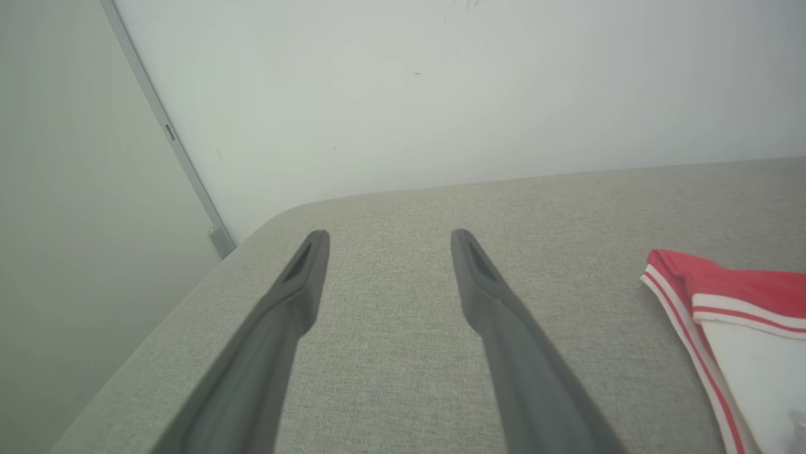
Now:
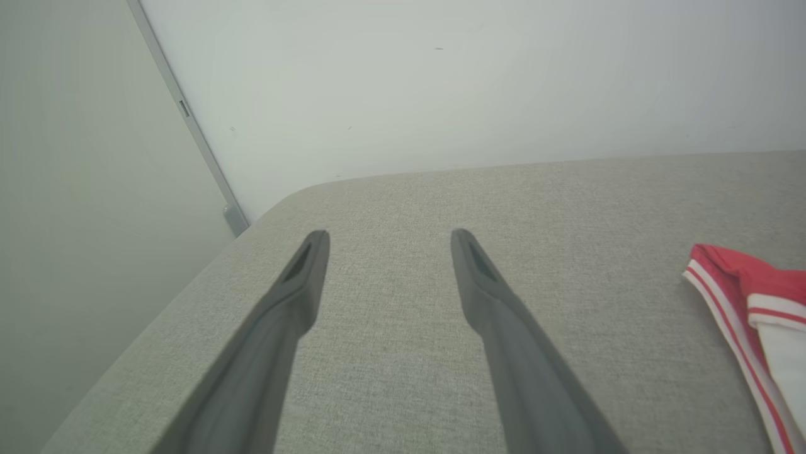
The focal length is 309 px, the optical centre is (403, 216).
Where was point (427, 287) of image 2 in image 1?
[409, 300]
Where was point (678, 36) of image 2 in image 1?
[637, 59]
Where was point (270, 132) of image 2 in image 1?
[256, 154]
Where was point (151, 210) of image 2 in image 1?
[135, 233]
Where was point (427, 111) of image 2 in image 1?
[408, 132]
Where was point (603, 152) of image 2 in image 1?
[575, 166]
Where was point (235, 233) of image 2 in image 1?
[222, 255]
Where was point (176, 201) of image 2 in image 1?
[161, 224]
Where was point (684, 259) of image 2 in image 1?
[643, 265]
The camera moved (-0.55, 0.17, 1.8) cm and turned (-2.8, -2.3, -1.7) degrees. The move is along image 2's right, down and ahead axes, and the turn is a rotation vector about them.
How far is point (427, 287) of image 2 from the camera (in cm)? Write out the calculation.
In image 1: (409, 300)
Lens distortion: small
Corrected for the turn = (409, 300) rotated by (2.8, 2.3, 1.7) degrees = (419, 284)
Parallax in x = 419 - 427 = -8 px, too small to triangulate
Estimated depth ≈ 26.4 cm
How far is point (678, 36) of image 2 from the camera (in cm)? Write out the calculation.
In image 1: (637, 59)
Lens distortion: too large to triangulate
Estimated depth ≈ 45.4 cm
